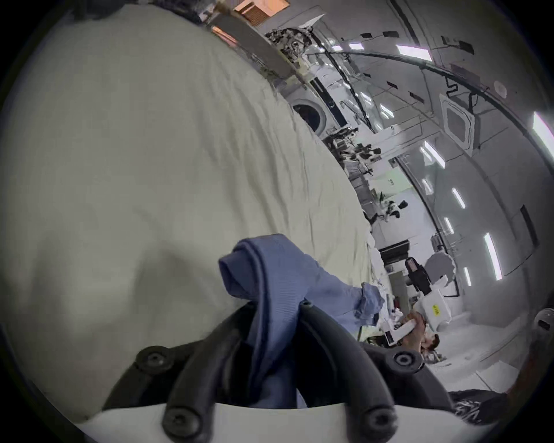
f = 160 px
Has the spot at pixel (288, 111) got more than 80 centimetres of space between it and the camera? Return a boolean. False
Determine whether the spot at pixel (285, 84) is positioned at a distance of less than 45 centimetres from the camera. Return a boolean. False
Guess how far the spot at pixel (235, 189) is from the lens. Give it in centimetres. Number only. 20.2
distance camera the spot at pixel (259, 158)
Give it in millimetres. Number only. 273
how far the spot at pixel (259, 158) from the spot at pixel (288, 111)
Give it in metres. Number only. 0.508
